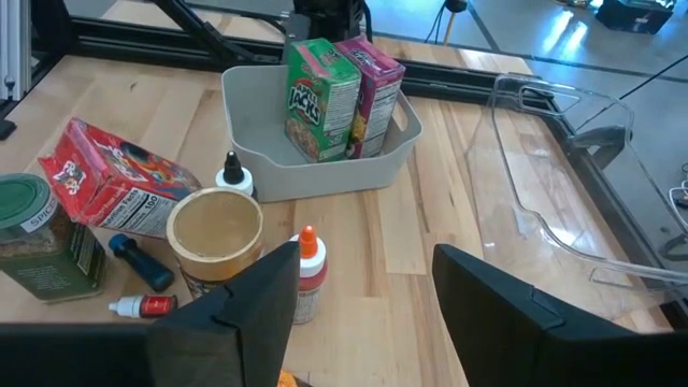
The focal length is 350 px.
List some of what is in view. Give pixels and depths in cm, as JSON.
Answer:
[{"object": "grey bin", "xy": [333, 181], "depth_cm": 37.7}]

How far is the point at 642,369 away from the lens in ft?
0.134

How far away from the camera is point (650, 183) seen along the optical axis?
42.1cm

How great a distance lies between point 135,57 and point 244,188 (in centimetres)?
36.8

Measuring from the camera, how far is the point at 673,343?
38 millimetres

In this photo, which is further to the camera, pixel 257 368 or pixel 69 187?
pixel 69 187

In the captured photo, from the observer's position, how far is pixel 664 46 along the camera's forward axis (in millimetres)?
3183

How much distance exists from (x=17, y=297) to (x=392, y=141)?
0.374 metres

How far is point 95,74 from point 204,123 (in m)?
0.177

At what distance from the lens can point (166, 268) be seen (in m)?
0.299

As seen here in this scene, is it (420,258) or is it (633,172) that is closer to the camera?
(420,258)

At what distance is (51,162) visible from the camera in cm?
23.6

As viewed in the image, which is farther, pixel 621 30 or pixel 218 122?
pixel 621 30

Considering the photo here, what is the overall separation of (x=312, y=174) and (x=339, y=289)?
118mm

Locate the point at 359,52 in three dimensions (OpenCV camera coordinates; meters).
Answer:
(0.019, -0.150, 0.364)

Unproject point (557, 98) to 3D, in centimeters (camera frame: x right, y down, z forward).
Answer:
(34.7, -15.6, 55.5)

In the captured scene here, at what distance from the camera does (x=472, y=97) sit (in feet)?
1.830

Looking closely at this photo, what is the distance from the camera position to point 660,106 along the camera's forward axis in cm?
243.6
